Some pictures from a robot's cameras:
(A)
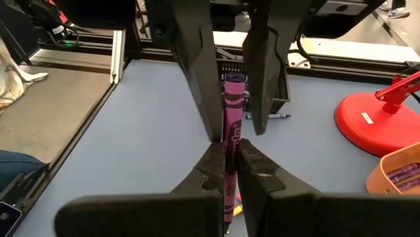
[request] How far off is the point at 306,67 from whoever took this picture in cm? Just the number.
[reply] 51.4
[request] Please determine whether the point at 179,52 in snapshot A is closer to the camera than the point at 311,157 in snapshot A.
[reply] yes
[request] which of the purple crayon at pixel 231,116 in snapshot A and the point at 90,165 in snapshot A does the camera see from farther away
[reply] point at 90,165 in snapshot A
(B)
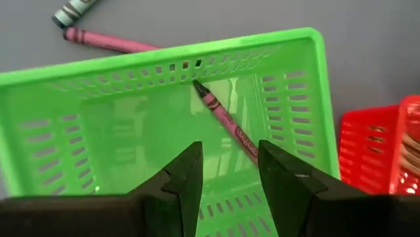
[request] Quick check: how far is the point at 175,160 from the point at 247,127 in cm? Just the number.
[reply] 8.9
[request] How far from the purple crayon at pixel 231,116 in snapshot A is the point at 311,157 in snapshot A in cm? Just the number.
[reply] 32.8
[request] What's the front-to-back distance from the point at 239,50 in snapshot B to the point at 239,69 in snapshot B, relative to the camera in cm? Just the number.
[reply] 4.9
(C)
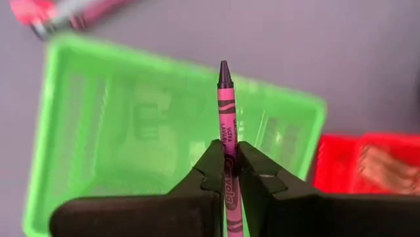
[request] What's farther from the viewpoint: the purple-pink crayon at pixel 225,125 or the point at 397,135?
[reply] point at 397,135
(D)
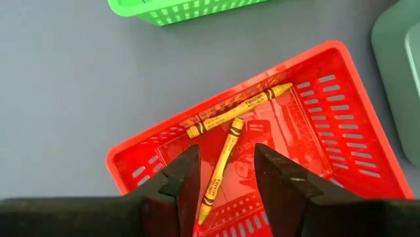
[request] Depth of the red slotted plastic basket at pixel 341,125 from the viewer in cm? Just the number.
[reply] 14.6
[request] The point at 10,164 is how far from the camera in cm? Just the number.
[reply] 17.9
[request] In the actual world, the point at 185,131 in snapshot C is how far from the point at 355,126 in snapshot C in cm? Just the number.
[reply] 15.1
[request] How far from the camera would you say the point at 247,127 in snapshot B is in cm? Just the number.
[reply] 16.0
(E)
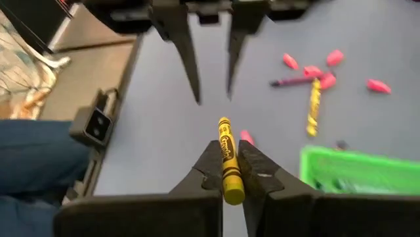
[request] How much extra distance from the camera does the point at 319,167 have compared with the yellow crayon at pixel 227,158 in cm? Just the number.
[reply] 12.6
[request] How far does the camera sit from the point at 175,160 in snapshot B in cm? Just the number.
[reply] 8.2
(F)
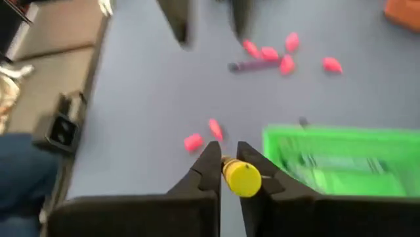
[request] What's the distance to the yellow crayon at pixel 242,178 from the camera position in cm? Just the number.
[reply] 6.3
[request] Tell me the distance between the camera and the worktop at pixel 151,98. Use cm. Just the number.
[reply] 33.8
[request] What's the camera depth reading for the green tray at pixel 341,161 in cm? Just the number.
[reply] 23.5
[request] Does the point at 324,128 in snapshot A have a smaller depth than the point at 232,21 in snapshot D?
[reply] no
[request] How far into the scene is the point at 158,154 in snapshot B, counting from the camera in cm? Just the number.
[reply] 14.9
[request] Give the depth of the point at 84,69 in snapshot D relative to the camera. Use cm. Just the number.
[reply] 17.5
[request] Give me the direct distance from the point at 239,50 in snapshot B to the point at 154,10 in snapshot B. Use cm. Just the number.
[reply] 8.0
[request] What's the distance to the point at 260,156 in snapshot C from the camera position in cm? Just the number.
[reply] 8.5
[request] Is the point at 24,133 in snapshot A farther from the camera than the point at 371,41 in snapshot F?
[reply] yes
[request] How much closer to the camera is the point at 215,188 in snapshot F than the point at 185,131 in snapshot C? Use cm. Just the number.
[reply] 11.1
